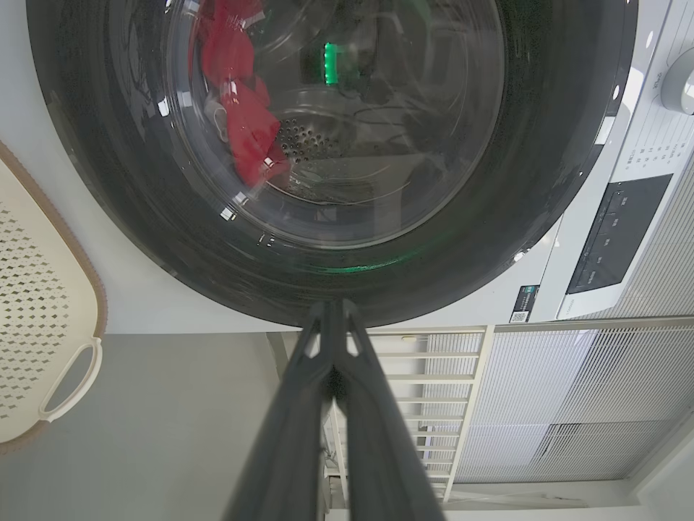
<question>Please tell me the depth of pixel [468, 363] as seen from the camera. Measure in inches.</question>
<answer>About 62.5 in</answer>
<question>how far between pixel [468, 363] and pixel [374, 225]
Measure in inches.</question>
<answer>About 54.2 in</answer>
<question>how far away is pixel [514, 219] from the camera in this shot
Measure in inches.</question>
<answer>About 13.8 in</answer>
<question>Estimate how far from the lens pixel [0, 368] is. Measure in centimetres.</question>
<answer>About 38.8 cm</answer>
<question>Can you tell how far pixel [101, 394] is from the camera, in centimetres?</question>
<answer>About 61.8 cm</answer>
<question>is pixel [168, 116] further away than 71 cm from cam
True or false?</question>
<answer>False</answer>
